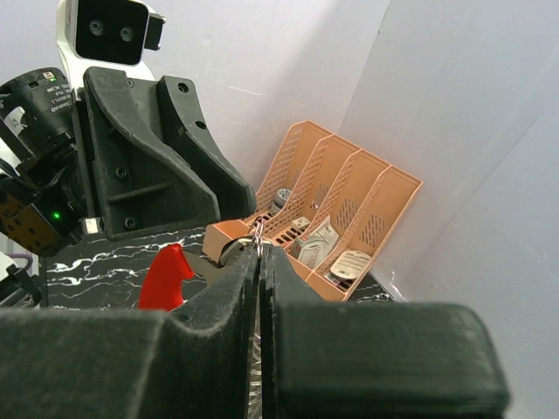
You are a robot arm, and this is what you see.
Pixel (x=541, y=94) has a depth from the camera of fifty-nine centimetres.
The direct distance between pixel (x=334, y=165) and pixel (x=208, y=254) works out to thirty-eight centimetres.
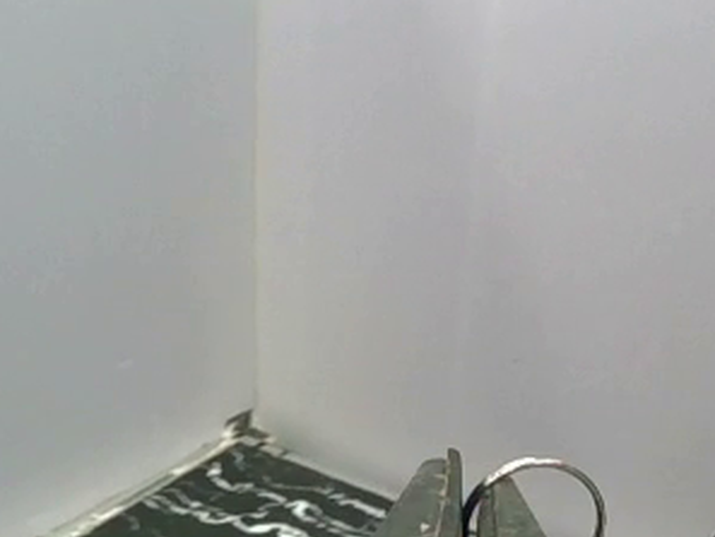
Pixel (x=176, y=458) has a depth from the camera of ninety-three centimetres.
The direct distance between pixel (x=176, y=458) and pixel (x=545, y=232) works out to forty-two centimetres.
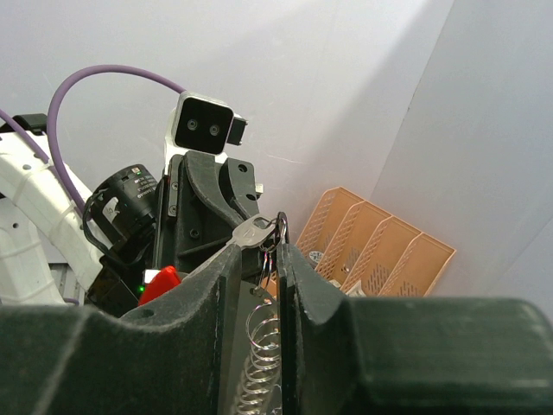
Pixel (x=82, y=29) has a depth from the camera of fifty-six centimetres.
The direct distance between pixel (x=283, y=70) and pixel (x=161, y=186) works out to fifty-six centimetres.
